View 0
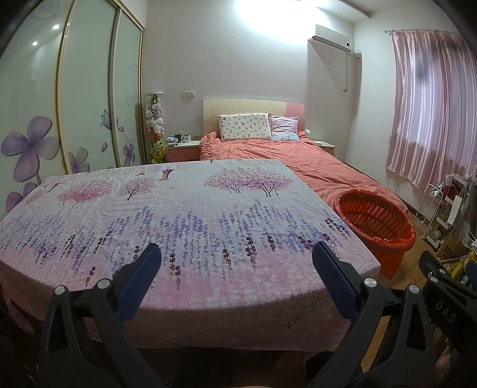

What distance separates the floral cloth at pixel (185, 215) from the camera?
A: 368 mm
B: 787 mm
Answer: A
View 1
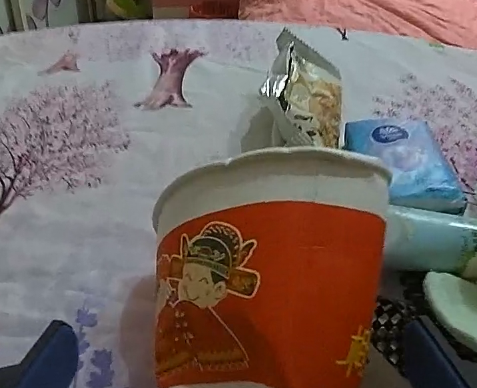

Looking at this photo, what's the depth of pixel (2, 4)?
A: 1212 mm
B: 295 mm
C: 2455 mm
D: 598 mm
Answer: A
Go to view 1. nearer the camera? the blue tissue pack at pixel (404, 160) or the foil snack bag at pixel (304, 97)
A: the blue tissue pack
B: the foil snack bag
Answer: A
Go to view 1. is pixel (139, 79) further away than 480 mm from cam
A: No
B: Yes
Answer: A
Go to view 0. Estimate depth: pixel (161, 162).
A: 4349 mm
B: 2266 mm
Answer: B
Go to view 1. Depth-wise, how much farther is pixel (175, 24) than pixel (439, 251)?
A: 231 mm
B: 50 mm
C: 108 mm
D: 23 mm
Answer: A
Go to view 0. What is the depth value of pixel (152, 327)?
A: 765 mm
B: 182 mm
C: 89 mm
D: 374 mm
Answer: B
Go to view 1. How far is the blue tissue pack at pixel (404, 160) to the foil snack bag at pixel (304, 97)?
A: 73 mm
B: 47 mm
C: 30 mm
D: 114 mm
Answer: A
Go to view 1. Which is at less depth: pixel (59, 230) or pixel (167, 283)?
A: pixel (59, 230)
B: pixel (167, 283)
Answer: B
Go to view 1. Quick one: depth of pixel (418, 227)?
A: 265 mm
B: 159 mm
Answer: B
